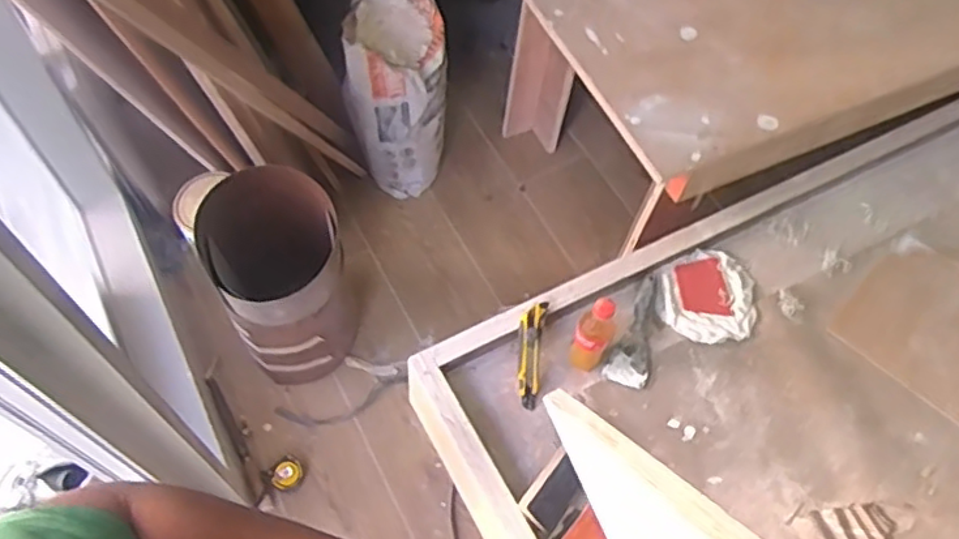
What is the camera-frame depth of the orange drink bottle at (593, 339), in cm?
111.2
